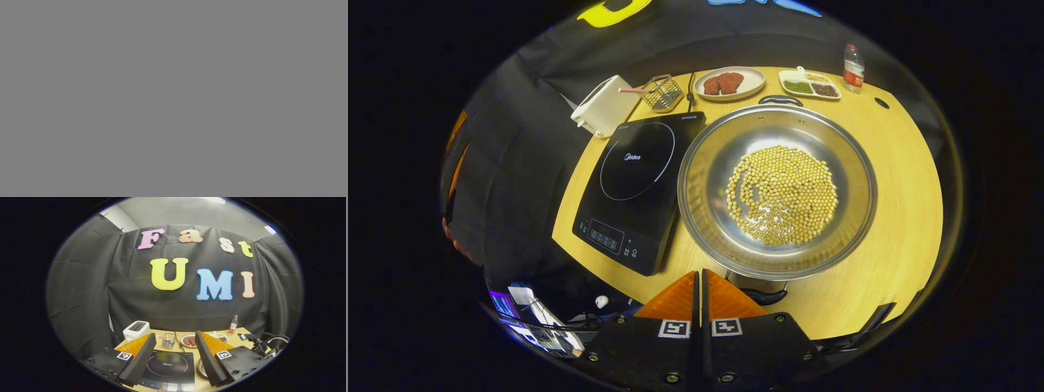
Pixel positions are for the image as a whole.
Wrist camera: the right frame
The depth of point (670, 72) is 529 mm.
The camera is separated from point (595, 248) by 306 mm.
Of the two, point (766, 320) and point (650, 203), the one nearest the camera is point (766, 320).
